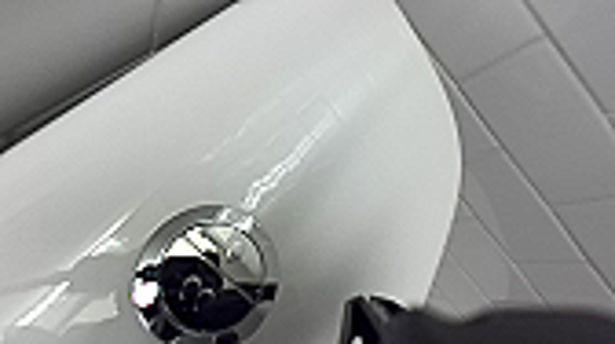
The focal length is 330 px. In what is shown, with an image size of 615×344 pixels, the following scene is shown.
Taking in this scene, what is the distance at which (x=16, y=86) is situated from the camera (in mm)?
137

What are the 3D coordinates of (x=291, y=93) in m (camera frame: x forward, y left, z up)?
(0.180, 0.007, 0.048)

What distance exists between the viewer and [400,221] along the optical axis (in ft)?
0.631

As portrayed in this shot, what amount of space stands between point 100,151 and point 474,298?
530mm

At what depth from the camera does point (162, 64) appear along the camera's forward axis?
155 mm

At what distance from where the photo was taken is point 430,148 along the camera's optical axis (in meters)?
0.221

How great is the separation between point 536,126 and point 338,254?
229mm

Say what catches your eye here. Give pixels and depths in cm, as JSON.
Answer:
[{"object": "flush button", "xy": [203, 276], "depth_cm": 13.4}]

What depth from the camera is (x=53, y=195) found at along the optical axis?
12.1cm

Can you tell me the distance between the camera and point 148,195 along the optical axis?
0.134 m

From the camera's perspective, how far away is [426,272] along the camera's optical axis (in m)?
0.192

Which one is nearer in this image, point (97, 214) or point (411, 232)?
point (97, 214)

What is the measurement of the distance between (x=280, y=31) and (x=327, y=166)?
8.3cm

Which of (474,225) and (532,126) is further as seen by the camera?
(474,225)

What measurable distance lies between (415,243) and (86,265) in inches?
6.42

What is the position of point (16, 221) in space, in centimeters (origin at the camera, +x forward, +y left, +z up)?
(11.4, 10.0, -1.4)

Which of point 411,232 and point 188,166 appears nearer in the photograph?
point 188,166

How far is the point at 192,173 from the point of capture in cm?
14.4
